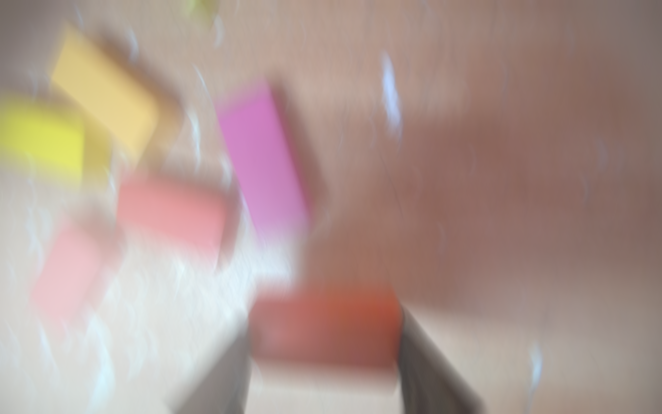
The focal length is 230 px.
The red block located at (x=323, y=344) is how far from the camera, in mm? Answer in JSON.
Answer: {"result_mm": 89}
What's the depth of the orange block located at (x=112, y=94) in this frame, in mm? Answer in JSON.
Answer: {"result_mm": 110}
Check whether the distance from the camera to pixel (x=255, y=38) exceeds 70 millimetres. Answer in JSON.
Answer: {"result": true}
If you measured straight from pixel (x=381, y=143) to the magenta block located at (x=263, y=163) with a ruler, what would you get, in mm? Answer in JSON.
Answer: {"result_mm": 56}
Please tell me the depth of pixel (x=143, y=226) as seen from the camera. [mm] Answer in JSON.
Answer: {"result_mm": 119}
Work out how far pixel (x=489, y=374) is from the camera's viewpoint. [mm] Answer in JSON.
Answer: {"result_mm": 116}
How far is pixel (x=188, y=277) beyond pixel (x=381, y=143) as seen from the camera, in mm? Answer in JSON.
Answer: {"result_mm": 26}
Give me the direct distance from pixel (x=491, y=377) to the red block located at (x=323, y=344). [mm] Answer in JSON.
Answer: {"result_mm": 94}
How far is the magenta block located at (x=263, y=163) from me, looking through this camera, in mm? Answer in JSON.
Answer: {"result_mm": 106}
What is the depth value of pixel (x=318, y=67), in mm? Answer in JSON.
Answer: {"result_mm": 113}
